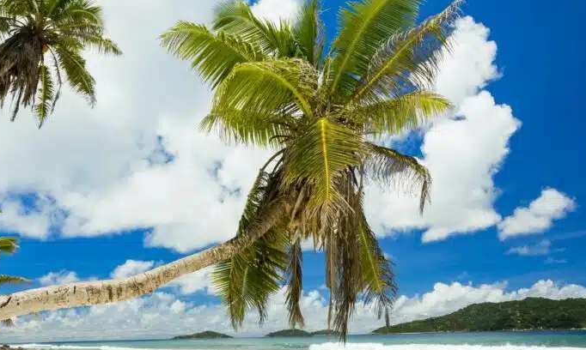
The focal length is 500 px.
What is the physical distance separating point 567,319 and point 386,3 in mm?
75746

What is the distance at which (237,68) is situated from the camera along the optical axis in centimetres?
745

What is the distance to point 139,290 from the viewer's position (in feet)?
23.6

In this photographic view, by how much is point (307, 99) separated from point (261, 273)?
350 centimetres

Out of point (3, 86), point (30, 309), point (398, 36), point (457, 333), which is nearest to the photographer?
point (30, 309)

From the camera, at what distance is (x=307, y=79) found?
8118mm

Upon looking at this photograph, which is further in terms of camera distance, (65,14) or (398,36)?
(65,14)

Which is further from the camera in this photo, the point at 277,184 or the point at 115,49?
the point at 115,49

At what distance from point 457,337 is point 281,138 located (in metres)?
56.6

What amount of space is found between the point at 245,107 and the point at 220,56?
3.47 feet

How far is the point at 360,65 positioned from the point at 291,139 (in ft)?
5.73

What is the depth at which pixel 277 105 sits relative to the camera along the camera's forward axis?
27.9 ft

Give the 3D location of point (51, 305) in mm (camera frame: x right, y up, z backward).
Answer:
(-3340, -1805, -6598)

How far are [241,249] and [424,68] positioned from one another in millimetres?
4384

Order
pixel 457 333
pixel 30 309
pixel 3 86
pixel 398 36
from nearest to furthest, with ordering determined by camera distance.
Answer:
pixel 30 309
pixel 398 36
pixel 3 86
pixel 457 333

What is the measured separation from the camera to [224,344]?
59.4 meters

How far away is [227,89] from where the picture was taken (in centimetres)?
793

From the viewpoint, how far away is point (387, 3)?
858 centimetres

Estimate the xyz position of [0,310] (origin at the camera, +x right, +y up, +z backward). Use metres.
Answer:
(-3.86, -1.78, -6.27)

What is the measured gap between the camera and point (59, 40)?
41.7ft

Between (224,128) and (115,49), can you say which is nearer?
(224,128)

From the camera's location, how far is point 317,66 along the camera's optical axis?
9.53 meters

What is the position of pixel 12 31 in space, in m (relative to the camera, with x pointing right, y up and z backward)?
(-7.13, 3.65, -12.49)
